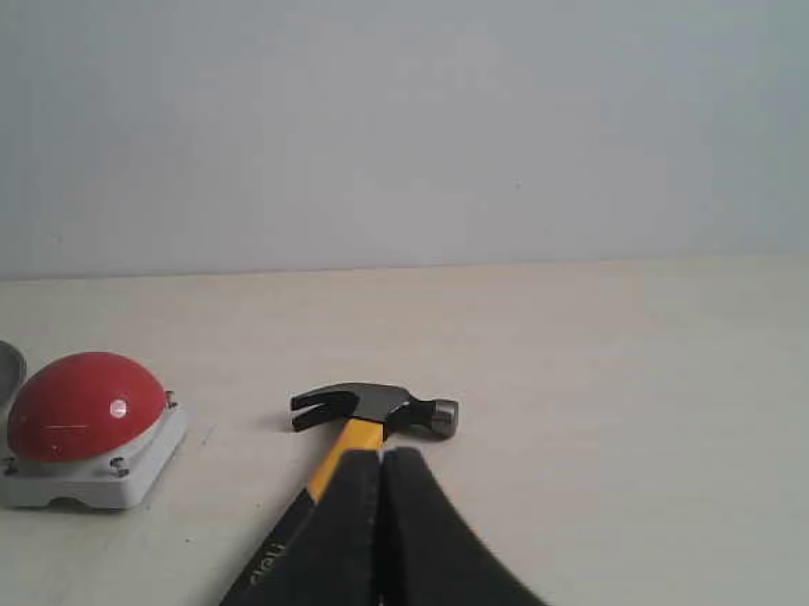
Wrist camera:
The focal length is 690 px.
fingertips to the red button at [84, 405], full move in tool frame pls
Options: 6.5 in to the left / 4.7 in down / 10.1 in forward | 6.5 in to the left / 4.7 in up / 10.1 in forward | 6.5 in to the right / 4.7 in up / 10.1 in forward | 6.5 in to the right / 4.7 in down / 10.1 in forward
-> 6.5 in to the left / 4.7 in down / 10.1 in forward
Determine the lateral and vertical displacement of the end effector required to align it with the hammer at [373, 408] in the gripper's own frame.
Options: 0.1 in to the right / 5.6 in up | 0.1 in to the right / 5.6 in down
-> 0.1 in to the right / 5.6 in down
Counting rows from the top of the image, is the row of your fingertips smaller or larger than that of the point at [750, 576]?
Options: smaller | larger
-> smaller
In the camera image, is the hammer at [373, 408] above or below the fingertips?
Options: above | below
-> above
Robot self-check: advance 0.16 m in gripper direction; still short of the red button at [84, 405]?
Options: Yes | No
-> Yes
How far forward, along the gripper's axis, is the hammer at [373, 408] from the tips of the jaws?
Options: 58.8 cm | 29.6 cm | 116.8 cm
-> 29.6 cm
